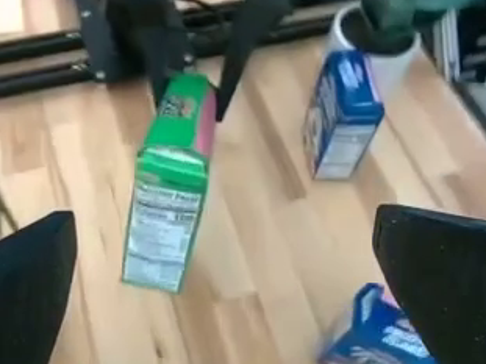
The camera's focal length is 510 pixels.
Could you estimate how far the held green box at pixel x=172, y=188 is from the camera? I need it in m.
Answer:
I'd estimate 0.265 m.
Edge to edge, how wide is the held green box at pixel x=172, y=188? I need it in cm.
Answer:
About 3.8 cm.
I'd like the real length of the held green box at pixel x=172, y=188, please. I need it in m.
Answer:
It's 0.141 m long.
